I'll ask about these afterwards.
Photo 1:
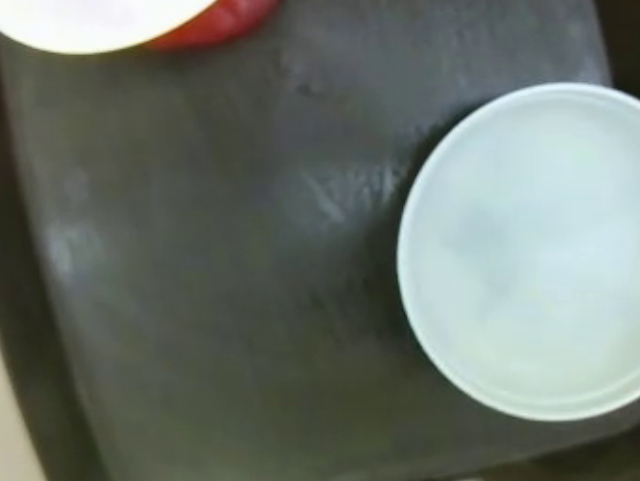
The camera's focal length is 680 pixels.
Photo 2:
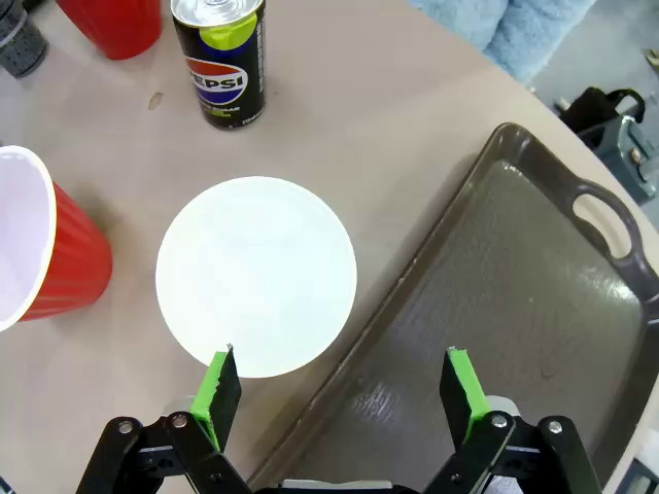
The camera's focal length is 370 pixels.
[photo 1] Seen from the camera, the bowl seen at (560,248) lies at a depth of 0.239 m.
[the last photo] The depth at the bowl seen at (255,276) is 0.202 m.
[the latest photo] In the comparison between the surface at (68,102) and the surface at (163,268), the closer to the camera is the surface at (163,268).
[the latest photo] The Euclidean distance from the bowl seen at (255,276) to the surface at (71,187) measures 0.179 m.
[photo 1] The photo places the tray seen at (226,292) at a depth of 0.268 m.
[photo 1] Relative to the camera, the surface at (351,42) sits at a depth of 0.251 m.
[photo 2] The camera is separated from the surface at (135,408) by 0.222 m.
